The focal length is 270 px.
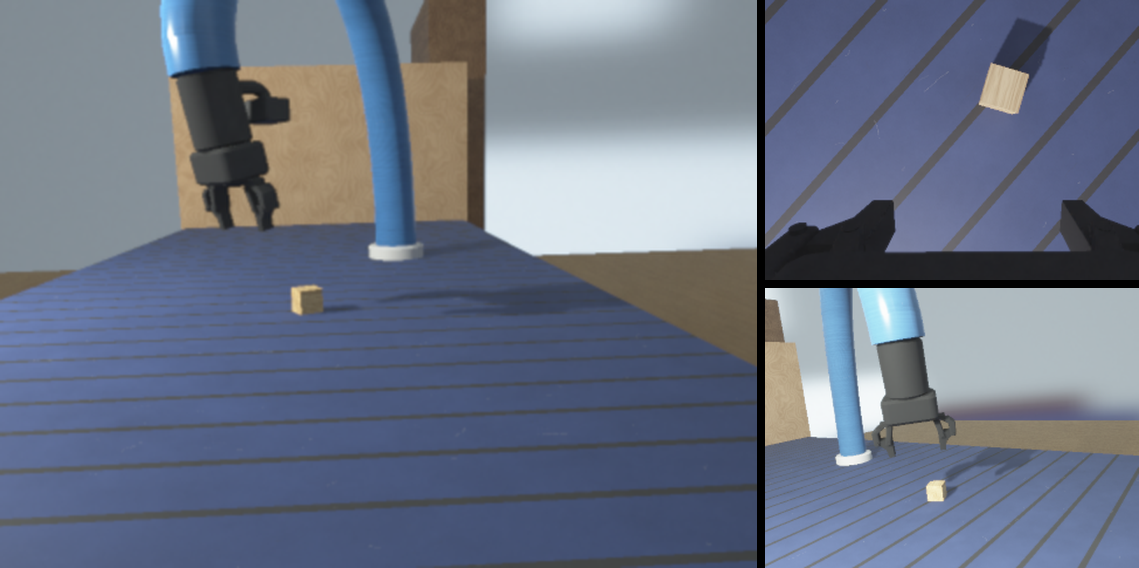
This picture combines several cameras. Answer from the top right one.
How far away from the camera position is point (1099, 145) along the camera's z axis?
186mm

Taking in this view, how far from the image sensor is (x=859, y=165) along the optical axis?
0.652ft

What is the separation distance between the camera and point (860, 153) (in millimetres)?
198

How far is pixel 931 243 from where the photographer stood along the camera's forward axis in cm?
19.9

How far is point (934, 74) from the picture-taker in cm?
19.1

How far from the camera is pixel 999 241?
0.196m

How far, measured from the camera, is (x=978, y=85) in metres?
0.189

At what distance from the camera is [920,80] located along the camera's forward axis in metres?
0.192
